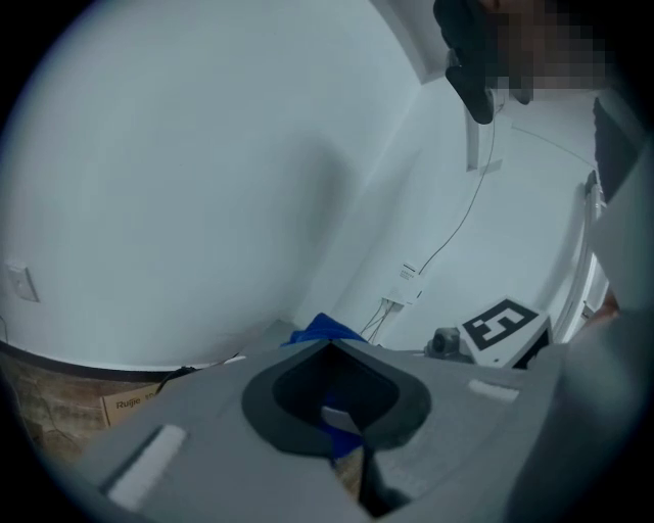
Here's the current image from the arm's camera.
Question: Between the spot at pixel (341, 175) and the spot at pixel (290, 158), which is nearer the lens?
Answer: The spot at pixel (290, 158).

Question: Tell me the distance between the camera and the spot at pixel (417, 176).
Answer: Roughly 425 mm.

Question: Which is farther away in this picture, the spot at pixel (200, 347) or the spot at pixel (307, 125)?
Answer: The spot at pixel (200, 347).

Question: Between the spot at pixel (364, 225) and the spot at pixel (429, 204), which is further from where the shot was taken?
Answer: The spot at pixel (429, 204).

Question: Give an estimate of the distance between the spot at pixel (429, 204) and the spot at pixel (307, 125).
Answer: Roughly 571 mm.

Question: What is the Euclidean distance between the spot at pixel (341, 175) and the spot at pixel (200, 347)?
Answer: Roughly 660 mm.

